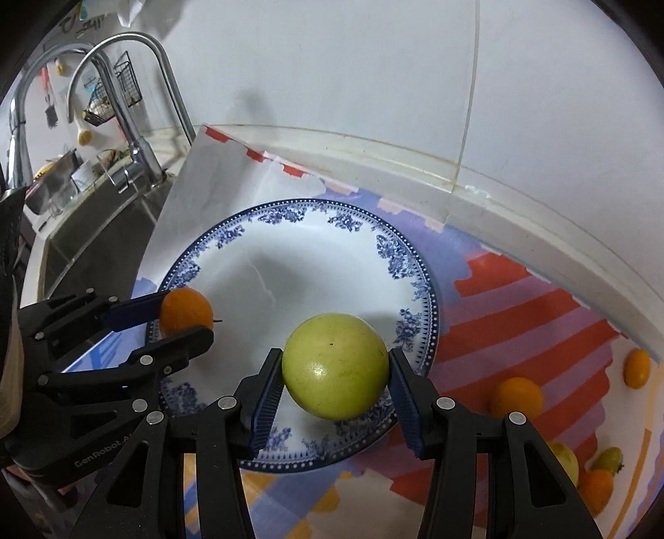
**Estimate the green apple's real width, not how big it looks in the image.
[A] 0.028 meters
[B] 0.046 meters**
B

**Tell me how far into the scene the colourful patterned mat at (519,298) sits, measured from the camera.
[A] 0.162 meters
[B] 0.301 meters**
A

**Please report the distance between the lens and the green apple.
[A] 0.033 meters
[B] 0.156 meters
[C] 0.056 meters
[D] 0.093 meters**
D

